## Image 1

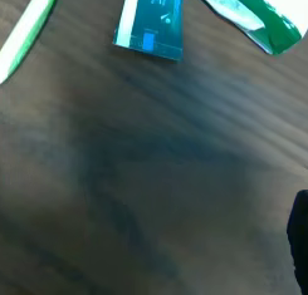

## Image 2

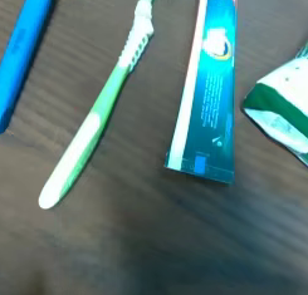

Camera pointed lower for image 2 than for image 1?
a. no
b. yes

a. no

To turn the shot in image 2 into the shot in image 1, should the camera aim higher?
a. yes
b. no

b. no

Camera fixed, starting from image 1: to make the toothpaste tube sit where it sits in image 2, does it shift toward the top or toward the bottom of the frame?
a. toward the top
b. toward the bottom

b. toward the bottom

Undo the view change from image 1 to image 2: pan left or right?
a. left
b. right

b. right

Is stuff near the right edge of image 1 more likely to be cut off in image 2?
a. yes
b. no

a. yes

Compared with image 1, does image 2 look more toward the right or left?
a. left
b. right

a. left

